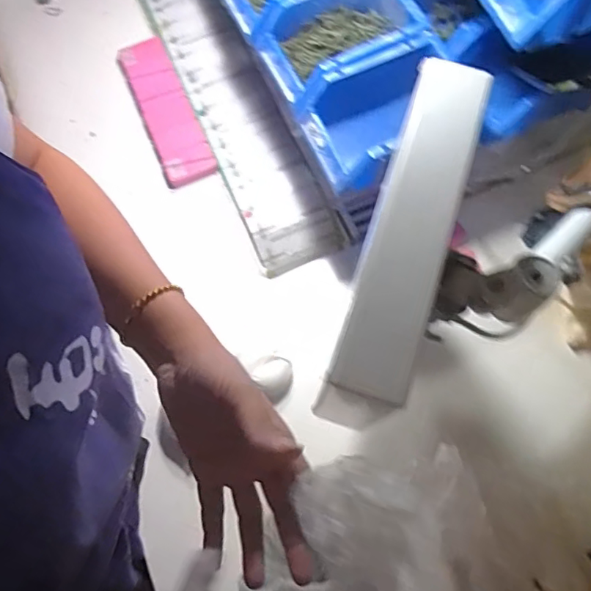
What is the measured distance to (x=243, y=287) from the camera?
728 millimetres

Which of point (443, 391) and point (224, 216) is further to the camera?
point (224, 216)

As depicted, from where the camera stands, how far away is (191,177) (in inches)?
30.12

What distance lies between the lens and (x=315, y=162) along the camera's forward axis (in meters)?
0.638

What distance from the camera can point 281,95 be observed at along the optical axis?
0.677 meters

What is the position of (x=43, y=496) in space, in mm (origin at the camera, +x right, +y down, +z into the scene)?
(-132, 105, 279)

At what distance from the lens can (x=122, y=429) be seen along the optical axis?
1.280 feet

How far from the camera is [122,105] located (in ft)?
2.733

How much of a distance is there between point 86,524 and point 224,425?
100 mm

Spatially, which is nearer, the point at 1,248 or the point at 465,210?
the point at 1,248

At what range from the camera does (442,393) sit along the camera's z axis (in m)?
0.674

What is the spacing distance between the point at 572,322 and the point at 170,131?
2.011ft

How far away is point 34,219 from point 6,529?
0.534ft

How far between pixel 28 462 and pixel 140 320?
0.123 metres

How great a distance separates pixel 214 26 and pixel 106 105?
0.222 meters

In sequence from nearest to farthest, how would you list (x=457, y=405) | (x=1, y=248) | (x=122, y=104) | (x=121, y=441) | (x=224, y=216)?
(x=1, y=248)
(x=121, y=441)
(x=457, y=405)
(x=224, y=216)
(x=122, y=104)

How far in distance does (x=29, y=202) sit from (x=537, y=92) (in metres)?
0.525

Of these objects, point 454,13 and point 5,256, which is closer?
point 5,256

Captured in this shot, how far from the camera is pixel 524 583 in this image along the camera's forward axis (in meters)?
0.473

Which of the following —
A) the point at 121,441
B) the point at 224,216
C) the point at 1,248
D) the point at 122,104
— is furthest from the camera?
the point at 122,104

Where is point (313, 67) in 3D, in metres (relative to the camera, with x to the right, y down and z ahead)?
(0.022, -0.276, 0.647)

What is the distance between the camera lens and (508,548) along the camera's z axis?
19.25 inches

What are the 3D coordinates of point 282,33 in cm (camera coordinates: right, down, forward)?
(-1.6, -33.1, 67.3)
